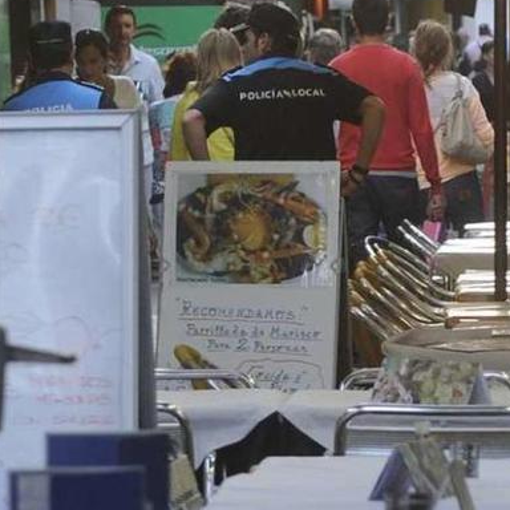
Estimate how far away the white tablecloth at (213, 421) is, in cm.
1114.9
